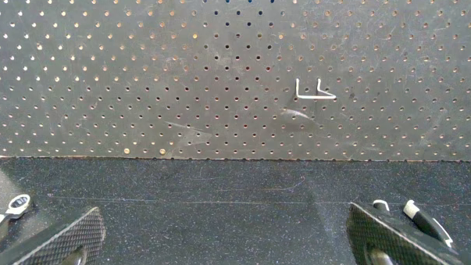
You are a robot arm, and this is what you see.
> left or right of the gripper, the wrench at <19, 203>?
left
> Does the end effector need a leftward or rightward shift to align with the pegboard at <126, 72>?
left
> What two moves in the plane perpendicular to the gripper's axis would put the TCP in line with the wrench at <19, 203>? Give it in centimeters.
left by 24.6 centimeters, down by 14.1 centimeters
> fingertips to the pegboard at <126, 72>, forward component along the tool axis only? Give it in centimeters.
approximately 24.1 centimeters
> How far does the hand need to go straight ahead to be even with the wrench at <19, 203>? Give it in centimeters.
approximately 13.9 centimeters
